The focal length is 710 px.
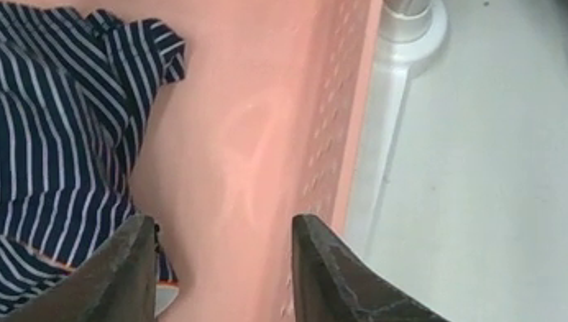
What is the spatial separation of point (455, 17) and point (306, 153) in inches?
5.10

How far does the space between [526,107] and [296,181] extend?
143 millimetres

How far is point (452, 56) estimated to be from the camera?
16.35 inches

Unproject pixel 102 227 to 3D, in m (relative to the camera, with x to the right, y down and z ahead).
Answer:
(-0.077, 0.028, 0.296)

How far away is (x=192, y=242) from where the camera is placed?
13.98 inches

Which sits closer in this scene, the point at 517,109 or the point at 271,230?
the point at 271,230

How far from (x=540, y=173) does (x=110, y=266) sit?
0.339m

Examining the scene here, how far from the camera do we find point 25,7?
343 millimetres

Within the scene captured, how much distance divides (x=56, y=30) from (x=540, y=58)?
0.274m

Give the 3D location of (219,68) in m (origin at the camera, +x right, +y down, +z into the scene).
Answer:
(-0.036, -0.051, 0.385)

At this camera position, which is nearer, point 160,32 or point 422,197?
point 160,32

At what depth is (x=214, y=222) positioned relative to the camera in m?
0.360

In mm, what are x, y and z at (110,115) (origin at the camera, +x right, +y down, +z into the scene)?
(-81, -21, 327)

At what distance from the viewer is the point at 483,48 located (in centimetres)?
42.0

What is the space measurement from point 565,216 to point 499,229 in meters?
0.039

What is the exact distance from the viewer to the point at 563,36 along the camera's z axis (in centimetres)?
43.2

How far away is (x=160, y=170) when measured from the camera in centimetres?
36.2

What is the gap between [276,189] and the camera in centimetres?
37.0

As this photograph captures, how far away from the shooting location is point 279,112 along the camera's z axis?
383mm

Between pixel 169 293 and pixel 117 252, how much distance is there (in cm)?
21.7

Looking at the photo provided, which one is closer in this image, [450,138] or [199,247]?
[199,247]
